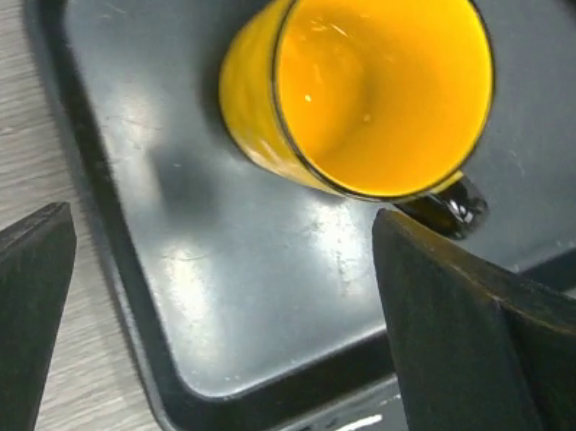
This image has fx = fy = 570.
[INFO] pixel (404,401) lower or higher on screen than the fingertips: lower
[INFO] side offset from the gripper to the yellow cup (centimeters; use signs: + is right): 6.5
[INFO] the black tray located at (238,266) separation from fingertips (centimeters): 12.8
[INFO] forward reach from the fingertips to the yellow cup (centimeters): 12.4
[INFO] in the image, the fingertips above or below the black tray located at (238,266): above
